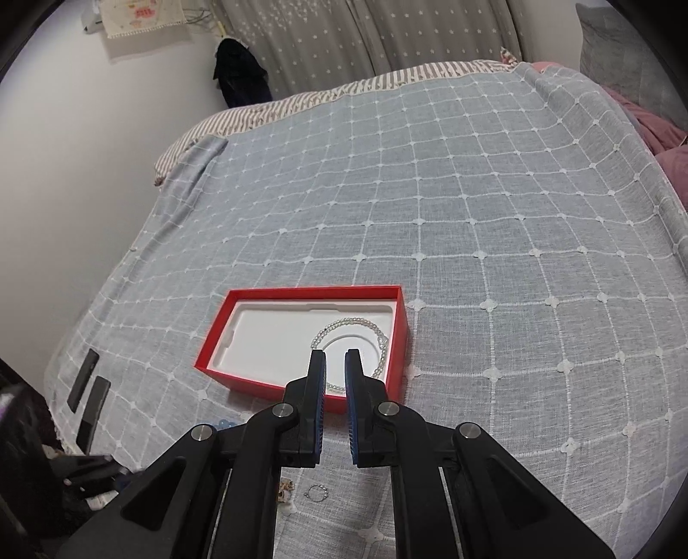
Input: What's the distance from my viewpoint to the spot at pixel x=482, y=180? (Unit: centimetres) Roughly is fine.
Output: Somewhere near 36 centimetres.
Input: Tell me how much more distant the spot at pixel x=433, y=209 is than the spot at pixel x=170, y=416. (Unit: centimetres) Roughly is fine.
Output: Around 10 centimetres, I think.
Input: Determine whether the spot at pixel x=317, y=494 is located at a distance greater than 30 centimetres from the camera.
Output: No.
Input: Depth estimate for the spot at pixel x=160, y=309, please. (Unit: centimetres) Roughly is fine.
Output: Roughly 41 centimetres from the viewpoint.
